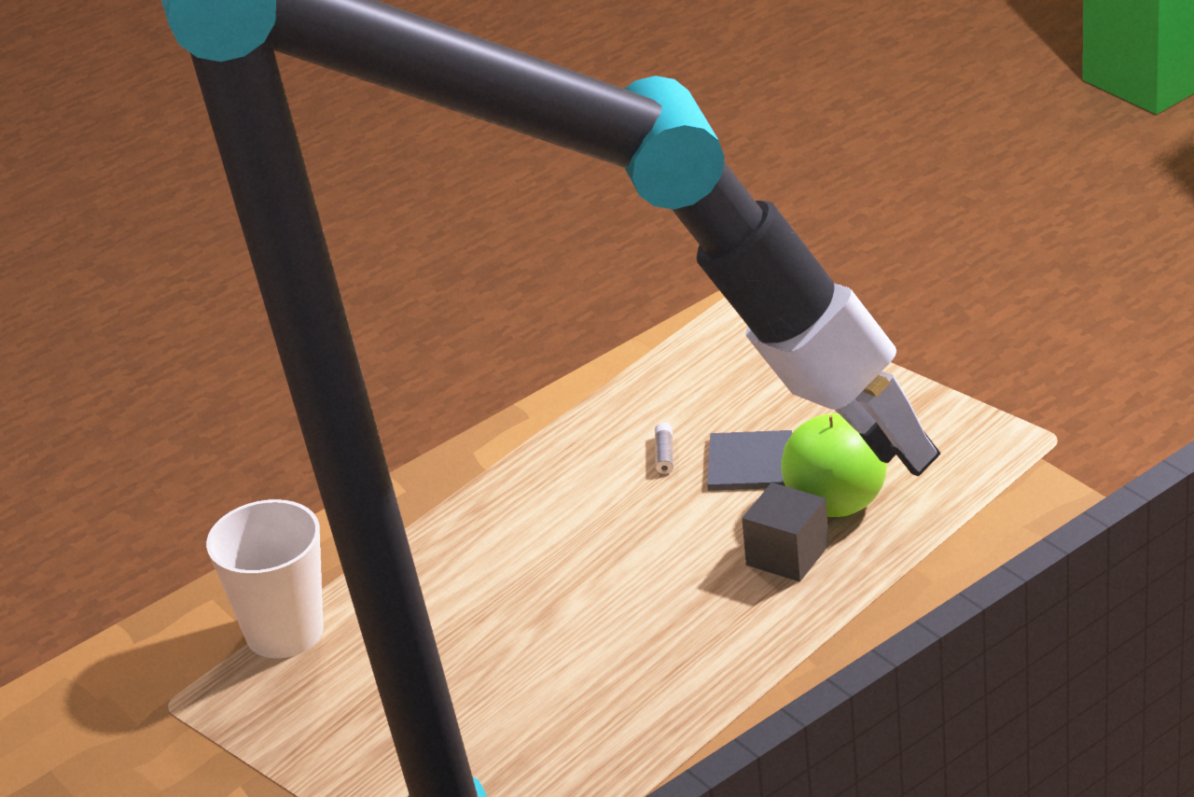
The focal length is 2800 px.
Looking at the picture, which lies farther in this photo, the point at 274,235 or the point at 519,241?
the point at 519,241

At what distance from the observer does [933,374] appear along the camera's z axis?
346.4 centimetres

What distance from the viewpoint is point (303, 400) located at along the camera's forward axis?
5.099ft

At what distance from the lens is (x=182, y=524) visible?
132.94 inches

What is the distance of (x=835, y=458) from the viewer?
211.4cm

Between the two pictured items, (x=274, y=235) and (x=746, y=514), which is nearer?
(x=274, y=235)

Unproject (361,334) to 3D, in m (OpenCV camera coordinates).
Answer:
(-0.308, -0.084, 3.659)

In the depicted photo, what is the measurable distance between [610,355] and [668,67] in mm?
1823

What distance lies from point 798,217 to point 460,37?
230.8cm

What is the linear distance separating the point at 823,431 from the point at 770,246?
0.532 m

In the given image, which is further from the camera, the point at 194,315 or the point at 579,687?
the point at 194,315

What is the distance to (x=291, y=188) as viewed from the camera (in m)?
1.470

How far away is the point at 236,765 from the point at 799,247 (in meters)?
0.640

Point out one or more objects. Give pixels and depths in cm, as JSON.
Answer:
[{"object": "tile", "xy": [745, 459], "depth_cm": 222.1}, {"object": "cup", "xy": [271, 574], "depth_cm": 203.2}]

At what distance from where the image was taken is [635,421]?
228.5 centimetres

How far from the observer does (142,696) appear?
6.821 feet

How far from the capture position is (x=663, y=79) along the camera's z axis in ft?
5.286

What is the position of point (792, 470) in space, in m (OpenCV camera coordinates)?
(0.149, 0.055, 2.131)
